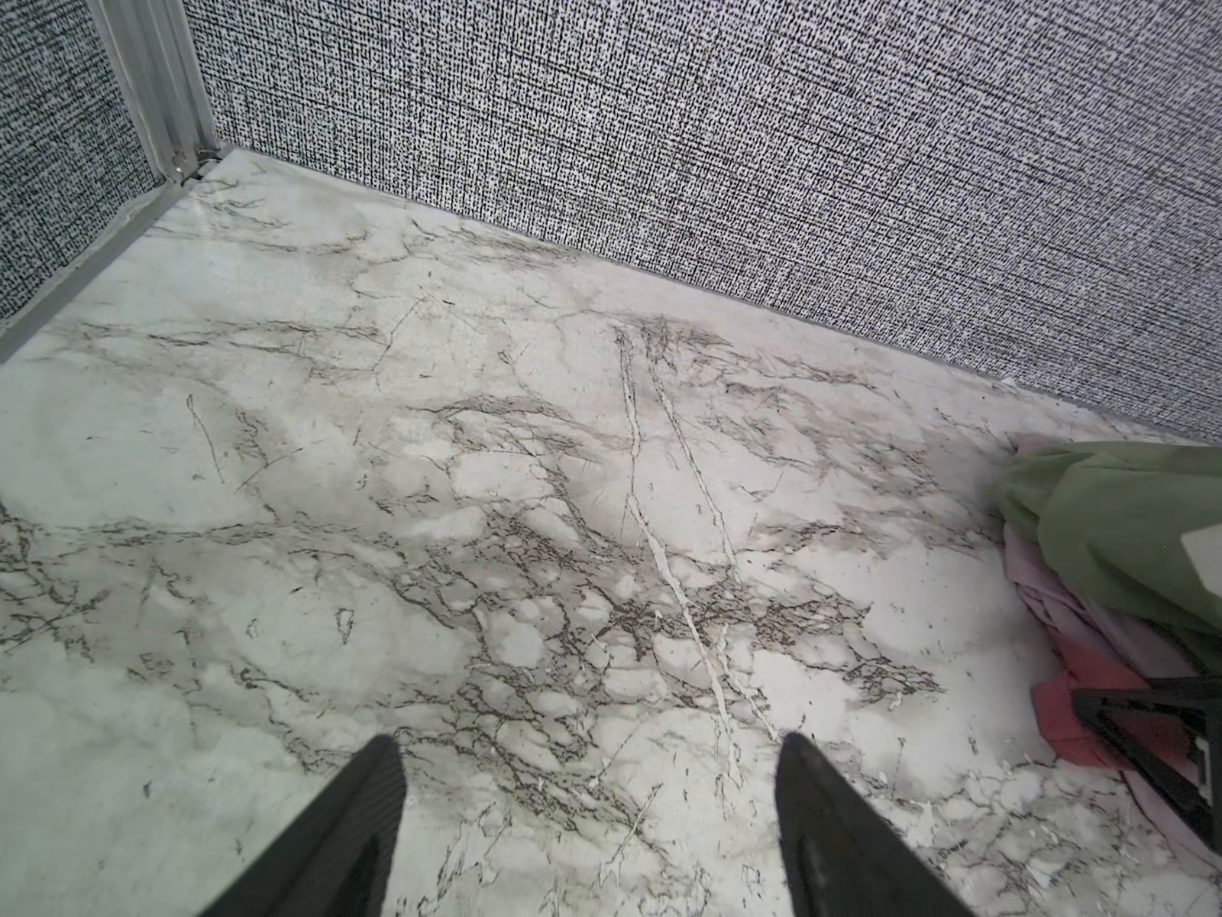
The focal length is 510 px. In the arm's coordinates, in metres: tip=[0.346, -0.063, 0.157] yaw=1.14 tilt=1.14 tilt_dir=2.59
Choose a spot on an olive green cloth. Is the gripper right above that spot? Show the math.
Olive green cloth: pixel (1105, 501)
Going straight down, the gripper lands at: (484, 837)
Offset right in the picture ≈ 0.354 m
Offset up in the picture ≈ 0.159 m
Picture right, in the arm's axes = (cos(yaw), sin(yaw)) = (cos(1.14), sin(1.14)) = (0.418, 0.909)
Picture up, in the arm's axes = (-sin(yaw), cos(yaw)) = (-0.909, 0.418)
Move = offset right · picture right + offset up · picture up = 0.354 · (0.418, 0.909) + 0.159 · (-0.909, 0.418) = (0.003, 0.388) m
Target = tip + move = (0.346, -0.063) + (0.003, 0.388) = (0.349, 0.325) m
Length of the move = √(0.003² + 0.388²) = 0.388 m
Lined up (within 0.02 m)? 0.388 ≥ 0.02, so no
